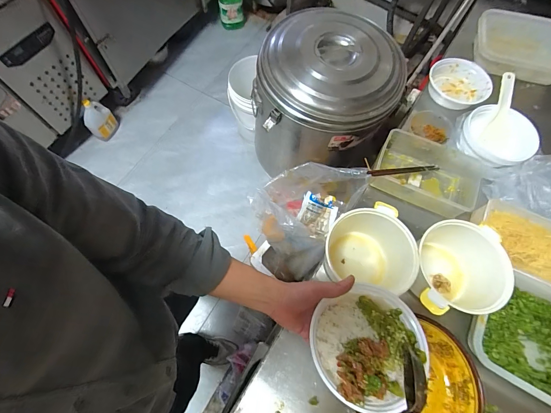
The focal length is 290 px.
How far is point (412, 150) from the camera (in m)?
0.69
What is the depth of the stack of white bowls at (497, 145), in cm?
75.2
